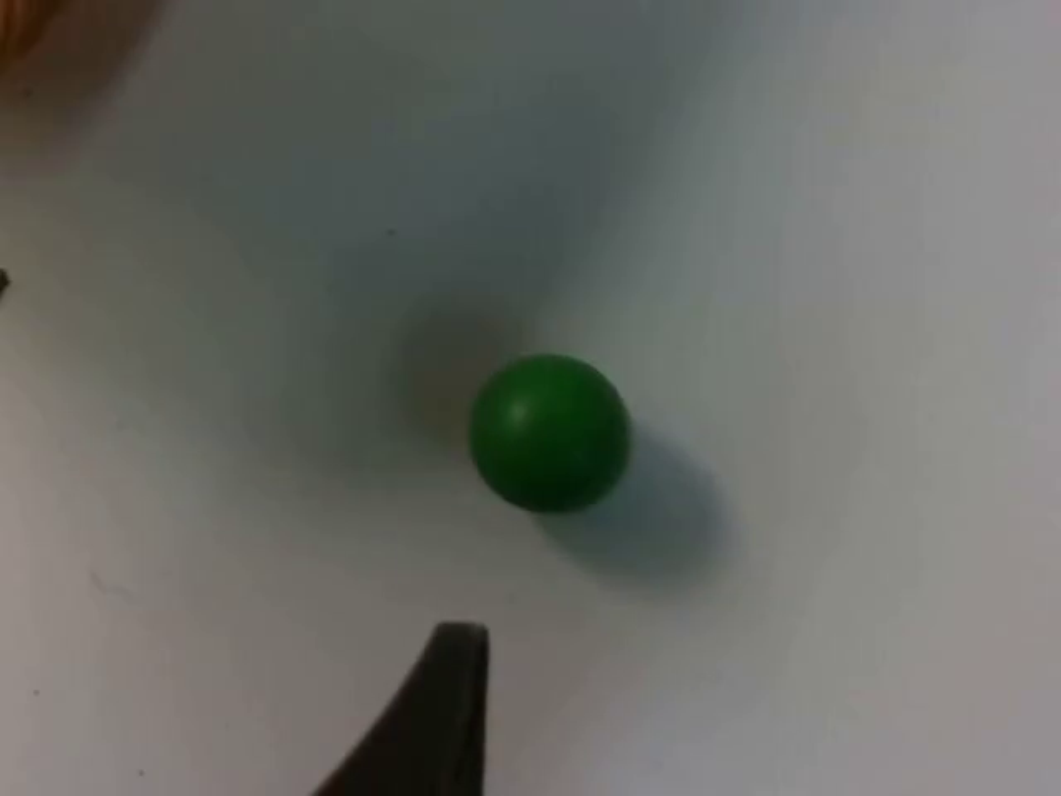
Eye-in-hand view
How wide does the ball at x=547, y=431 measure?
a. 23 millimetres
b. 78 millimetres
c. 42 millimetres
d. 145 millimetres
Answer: c
